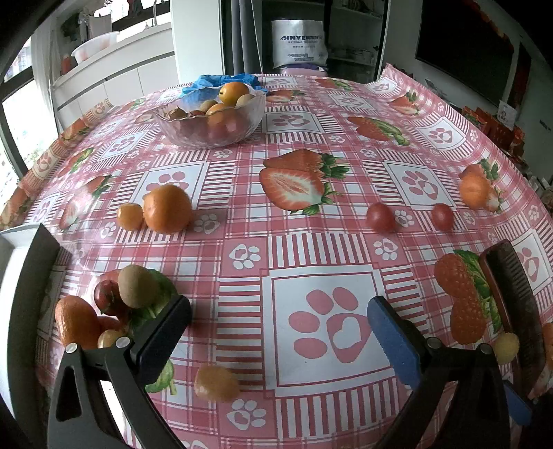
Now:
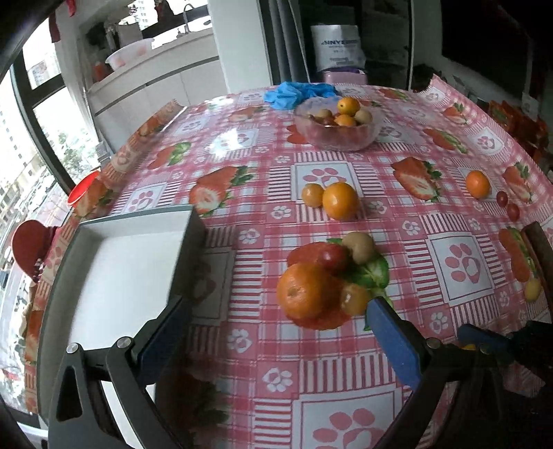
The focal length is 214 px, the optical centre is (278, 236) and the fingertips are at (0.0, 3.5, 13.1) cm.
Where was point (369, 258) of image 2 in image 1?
[151, 301]
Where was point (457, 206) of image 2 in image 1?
[358, 219]
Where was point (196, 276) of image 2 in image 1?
[44, 292]
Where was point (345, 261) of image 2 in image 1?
[117, 302]
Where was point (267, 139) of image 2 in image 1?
[146, 142]
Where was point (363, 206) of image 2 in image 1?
[190, 222]
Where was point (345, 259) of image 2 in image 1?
[116, 299]
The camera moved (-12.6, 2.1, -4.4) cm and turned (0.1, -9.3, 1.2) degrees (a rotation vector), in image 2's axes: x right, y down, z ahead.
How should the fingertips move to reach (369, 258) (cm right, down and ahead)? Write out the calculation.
Same point in image 1: (151, 301)
Lens distortion: too large to triangulate
Depth ≈ 15.2 cm
Right of the camera ≈ 6.9 cm
Down from the camera ≈ 1.7 cm
From the fingertips = (right, down, depth) - fingertips = (6.9, 1.7, 15.2) - (0.0, 3.5, 13.1) = (6.9, -1.8, 2.1) cm
Would closing now pinch that exact spot? no
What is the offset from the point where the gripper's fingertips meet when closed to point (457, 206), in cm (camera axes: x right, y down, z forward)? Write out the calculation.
Same point in image 1: (358, 219)
Lens distortion: too large to triangulate
Depth ≈ 18.3 cm
Right of the camera ≈ 20.9 cm
Down from the camera ≈ -3.5 cm
From the fingertips = (right, down, depth) - fingertips = (20.9, -3.5, 18.3) - (0.0, 3.5, 13.1) = (20.9, -7.0, 5.2) cm
Would closing now pinch that exact spot? no
